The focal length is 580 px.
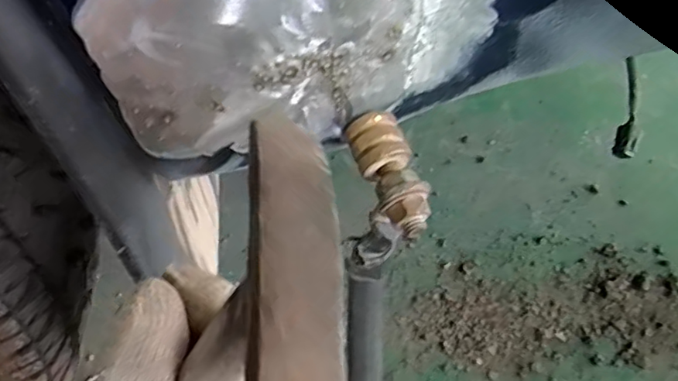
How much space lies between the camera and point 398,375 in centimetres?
70.5

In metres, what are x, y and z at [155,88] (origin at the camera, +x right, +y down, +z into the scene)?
(-0.066, -0.037, 0.209)

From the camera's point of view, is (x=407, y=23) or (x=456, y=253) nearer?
(x=407, y=23)

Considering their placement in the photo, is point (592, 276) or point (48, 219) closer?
point (48, 219)

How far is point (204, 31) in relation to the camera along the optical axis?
0.640ft

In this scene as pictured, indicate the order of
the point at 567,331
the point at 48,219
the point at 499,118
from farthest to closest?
1. the point at 499,118
2. the point at 567,331
3. the point at 48,219

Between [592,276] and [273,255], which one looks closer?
[273,255]

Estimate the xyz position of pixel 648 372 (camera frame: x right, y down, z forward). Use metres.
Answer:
(0.376, 0.221, 0.704)

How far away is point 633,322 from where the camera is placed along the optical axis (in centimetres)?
75.2

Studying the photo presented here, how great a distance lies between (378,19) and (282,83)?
0.04 meters

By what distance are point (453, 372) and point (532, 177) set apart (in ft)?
1.23

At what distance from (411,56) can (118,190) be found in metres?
0.14

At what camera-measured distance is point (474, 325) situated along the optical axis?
2.480 ft

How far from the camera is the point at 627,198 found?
0.90 m

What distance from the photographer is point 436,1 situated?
0.757ft

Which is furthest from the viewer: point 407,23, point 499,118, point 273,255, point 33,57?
point 499,118

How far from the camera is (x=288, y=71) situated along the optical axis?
0.22m

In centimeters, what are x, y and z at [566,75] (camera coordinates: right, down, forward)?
(43.4, -21.9, 110.2)

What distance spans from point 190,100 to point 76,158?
1.80 inches

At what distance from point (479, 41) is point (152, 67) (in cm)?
14.7

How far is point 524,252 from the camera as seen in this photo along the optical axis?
0.84m

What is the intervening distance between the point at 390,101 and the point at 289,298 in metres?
0.15

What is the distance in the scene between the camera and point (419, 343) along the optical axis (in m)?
0.74
